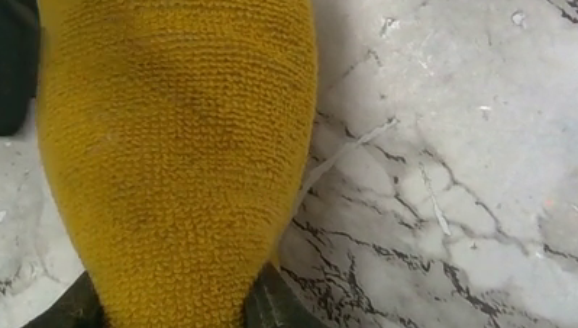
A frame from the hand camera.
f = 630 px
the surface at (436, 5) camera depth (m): 0.157
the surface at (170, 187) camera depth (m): 0.110
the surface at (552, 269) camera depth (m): 0.148
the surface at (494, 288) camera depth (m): 0.151
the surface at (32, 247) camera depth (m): 0.187
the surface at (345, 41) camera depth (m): 0.163
